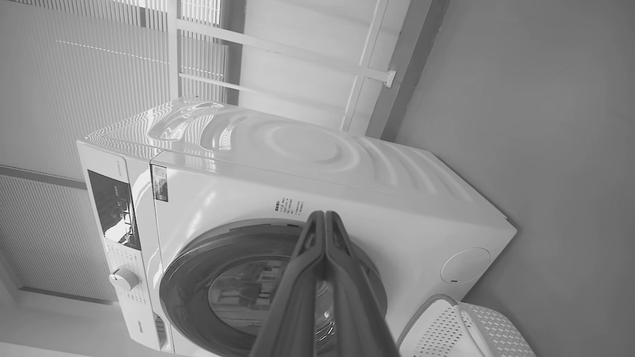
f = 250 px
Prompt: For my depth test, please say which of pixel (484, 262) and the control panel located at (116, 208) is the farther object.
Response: Pixel (484, 262) is further away.

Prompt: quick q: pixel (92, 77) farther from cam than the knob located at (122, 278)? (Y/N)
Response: Y.

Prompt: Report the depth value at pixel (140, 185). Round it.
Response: Approximately 37 cm.

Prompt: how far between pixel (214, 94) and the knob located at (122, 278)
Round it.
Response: My estimate is 85 cm.

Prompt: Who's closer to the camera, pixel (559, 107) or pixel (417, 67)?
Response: Pixel (559, 107) is closest.

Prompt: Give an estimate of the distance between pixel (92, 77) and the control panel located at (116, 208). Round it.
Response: 110 cm

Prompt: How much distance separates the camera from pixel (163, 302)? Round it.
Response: That's 44 cm.

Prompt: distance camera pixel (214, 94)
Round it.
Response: That's 109 cm.

